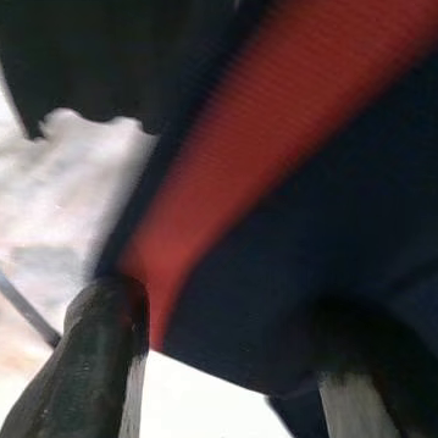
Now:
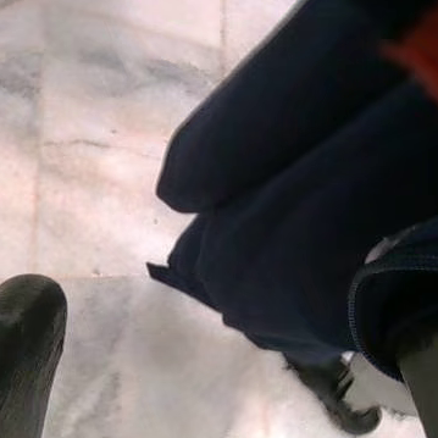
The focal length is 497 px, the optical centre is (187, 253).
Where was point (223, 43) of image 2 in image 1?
hidden
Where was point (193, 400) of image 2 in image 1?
out of view
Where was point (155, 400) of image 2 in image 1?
out of view
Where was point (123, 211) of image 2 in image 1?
hidden
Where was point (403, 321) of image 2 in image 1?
on the gripper
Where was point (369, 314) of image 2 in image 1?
on the gripper
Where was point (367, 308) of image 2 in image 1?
on the gripper
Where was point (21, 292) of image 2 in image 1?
on the gripper
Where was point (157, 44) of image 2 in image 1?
hidden
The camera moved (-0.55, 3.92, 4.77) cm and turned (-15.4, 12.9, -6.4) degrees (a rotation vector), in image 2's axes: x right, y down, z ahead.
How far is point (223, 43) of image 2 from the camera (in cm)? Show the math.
Same point in image 1: hidden, so can't triangulate
Estimated depth ≈ 83.9 cm
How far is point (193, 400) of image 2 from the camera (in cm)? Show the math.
Same point in image 1: out of view, so can't triangulate
Estimated depth ≈ 68.1 cm
